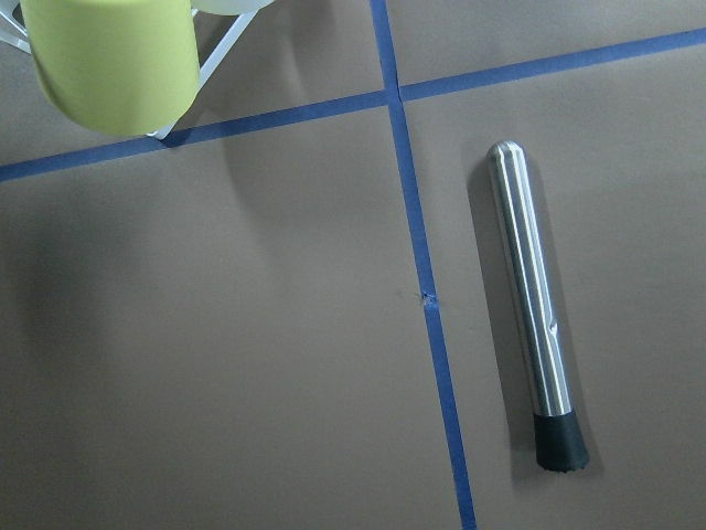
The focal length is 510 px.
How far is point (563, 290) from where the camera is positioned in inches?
13.13

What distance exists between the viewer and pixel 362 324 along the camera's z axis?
339 mm

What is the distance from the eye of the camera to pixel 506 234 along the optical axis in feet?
1.048

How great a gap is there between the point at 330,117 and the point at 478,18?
0.111 metres

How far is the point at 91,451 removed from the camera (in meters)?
0.352

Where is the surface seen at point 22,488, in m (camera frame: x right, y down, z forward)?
(-0.231, 0.154, 0.355)

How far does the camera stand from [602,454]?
341 mm

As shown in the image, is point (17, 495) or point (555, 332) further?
point (17, 495)

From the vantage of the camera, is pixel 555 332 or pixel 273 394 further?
pixel 273 394

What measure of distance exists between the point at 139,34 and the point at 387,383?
0.245 meters

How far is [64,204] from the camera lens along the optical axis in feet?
1.114

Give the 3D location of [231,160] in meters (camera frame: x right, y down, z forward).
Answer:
(-0.080, -0.070, 0.334)

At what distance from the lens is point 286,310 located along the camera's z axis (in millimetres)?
340

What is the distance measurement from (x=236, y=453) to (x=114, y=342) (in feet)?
0.365

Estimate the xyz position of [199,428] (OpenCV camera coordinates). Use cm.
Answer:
(-10.5, 10.9, 34.8)

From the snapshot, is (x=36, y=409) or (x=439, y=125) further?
(x=36, y=409)

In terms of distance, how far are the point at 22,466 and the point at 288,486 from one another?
0.186 m

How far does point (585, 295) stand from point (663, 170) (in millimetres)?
93

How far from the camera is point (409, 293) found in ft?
1.105

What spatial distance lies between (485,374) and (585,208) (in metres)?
0.125

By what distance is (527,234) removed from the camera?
315 mm
